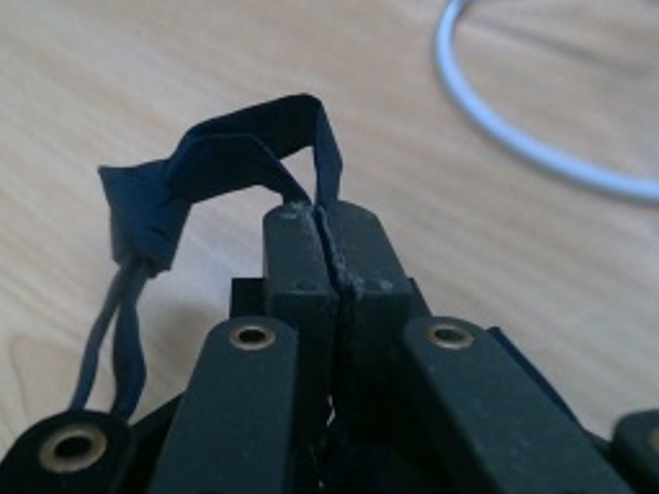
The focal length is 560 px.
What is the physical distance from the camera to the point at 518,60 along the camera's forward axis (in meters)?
0.201

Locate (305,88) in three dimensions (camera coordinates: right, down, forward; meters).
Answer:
(-0.009, -0.056, 0.194)

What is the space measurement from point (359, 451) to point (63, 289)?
0.334 ft

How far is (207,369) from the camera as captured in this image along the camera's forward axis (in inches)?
2.59

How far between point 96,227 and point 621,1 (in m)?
0.210

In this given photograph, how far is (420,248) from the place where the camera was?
156 mm

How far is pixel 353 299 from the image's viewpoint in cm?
8.0

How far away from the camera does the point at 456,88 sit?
0.188 meters

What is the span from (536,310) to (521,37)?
0.113 m

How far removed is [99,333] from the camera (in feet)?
0.458

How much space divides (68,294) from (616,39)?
0.204 meters

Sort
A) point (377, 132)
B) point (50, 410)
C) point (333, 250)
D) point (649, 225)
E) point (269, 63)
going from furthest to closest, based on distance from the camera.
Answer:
point (269, 63), point (377, 132), point (649, 225), point (50, 410), point (333, 250)

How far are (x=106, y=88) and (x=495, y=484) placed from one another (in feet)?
0.625

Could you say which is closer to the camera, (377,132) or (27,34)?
(377,132)

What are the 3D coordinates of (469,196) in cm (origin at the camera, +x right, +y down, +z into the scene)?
(4.0, -1.5, 16.7)

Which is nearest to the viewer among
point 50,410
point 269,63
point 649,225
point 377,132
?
point 50,410

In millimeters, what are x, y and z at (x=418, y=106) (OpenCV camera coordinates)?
(29, -47, 189)

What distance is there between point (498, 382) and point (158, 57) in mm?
185

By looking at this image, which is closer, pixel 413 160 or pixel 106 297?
pixel 106 297

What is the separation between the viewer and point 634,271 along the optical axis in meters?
0.153

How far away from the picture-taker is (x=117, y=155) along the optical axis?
0.177 meters

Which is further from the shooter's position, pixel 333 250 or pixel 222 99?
pixel 222 99

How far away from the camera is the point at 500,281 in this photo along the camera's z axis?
15.1 cm
